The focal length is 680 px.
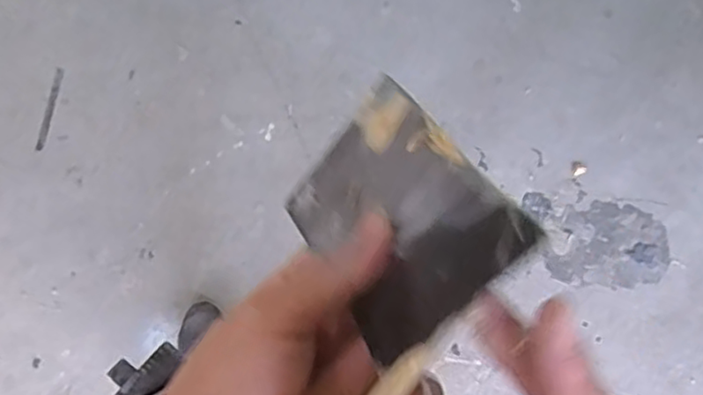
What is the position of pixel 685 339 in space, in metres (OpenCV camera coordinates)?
(0.631, 0.267, 1.275)

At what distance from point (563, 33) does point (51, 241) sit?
1.136 m

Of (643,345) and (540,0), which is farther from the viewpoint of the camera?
(540,0)

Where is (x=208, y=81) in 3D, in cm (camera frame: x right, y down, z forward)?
(-30.1, -24.3, 141.9)

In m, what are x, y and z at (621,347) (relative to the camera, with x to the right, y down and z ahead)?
(0.505, 0.281, 1.264)

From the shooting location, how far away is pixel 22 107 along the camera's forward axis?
4.519ft

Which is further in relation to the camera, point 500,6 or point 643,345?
point 500,6

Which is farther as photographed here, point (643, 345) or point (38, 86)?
point (38, 86)

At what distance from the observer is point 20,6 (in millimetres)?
1448

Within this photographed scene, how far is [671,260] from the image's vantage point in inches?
51.76

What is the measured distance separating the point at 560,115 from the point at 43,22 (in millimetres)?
1107

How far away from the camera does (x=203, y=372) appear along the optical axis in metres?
0.231

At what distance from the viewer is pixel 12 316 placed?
1.319 metres

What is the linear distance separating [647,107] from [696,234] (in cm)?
27.3

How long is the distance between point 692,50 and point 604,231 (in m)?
0.442

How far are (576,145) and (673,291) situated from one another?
1.101ft

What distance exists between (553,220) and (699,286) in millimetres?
304

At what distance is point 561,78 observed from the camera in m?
1.404

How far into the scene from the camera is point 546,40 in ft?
4.680

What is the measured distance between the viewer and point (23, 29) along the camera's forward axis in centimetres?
143.3

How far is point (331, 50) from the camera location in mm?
1418
